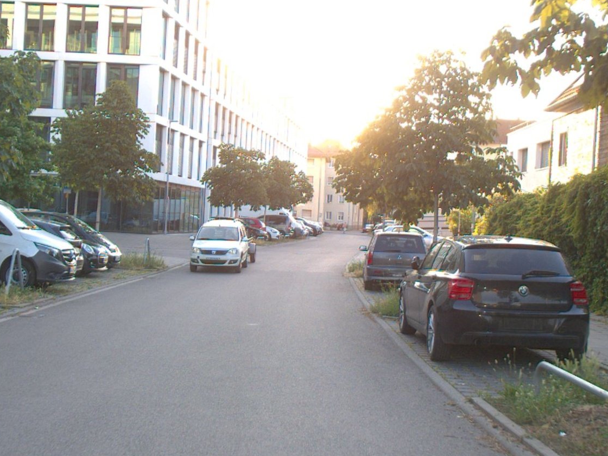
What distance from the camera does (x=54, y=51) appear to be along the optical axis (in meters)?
54.0

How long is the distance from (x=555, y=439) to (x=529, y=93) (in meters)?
2.84

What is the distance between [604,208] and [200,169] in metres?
52.7

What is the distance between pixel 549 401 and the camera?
275 inches

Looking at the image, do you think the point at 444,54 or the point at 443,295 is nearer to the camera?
the point at 443,295

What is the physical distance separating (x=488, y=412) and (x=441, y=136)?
873 centimetres

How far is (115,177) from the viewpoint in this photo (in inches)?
1090

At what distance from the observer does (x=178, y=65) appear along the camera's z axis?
59.7m

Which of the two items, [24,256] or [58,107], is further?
[58,107]

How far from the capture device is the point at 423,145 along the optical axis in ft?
50.7

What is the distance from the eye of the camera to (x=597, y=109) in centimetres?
736

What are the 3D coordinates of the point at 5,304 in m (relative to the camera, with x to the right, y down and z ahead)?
(-5.26, 1.28, 15.21)

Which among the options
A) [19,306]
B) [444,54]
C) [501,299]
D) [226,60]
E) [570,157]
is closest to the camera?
[501,299]

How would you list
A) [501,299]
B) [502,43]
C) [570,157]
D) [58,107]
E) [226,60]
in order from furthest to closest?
[226,60] → [58,107] → [570,157] → [501,299] → [502,43]

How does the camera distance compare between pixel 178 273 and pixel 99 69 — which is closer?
pixel 178 273

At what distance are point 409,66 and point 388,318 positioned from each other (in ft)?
14.5

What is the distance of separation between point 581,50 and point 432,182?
9.49 meters

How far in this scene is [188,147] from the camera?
62601 millimetres

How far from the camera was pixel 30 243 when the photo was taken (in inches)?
696

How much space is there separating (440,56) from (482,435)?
1077cm

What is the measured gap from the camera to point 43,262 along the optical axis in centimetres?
1760

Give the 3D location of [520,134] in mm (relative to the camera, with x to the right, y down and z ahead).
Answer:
(15964, -6569, 65515)

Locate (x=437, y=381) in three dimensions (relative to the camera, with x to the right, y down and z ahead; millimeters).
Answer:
(1375, 1513, 9135)
